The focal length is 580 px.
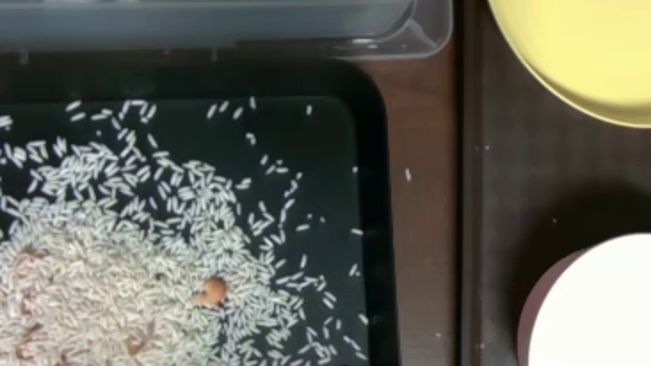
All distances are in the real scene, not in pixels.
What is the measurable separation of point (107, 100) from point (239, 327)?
0.125m

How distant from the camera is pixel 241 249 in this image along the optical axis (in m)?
0.295

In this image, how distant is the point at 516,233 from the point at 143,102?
7.87 inches

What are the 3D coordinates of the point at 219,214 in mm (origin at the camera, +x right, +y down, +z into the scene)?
(-50, 15, 295)

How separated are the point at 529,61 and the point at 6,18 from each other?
0.236m

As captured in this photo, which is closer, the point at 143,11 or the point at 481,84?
the point at 143,11

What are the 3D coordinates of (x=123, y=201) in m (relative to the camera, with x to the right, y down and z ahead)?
(-0.093, 0.009, 0.293)

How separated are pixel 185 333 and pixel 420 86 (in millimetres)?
170

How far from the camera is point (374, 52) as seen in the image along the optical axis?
30.1 centimetres

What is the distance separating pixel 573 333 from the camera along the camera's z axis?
0.979ft

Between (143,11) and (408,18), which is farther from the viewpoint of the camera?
(408,18)

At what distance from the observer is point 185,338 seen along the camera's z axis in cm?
29.1

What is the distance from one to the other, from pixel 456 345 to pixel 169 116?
18.5cm

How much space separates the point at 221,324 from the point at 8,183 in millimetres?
115

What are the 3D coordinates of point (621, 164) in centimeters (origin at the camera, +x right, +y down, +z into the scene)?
(16.8, -1.1, 30.6)

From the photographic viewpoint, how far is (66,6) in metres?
0.218

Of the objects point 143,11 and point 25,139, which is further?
point 25,139

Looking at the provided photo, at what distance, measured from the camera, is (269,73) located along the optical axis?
295mm

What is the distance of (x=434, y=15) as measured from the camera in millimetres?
301

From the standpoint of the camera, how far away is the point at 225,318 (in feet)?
0.960

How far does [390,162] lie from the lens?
300 mm
